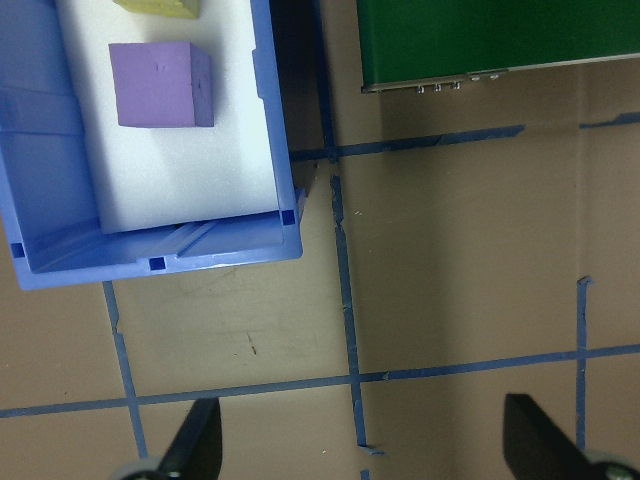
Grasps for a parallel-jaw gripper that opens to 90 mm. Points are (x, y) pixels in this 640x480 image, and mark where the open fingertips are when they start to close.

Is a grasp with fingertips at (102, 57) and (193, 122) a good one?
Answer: No

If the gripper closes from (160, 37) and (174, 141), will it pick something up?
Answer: Yes

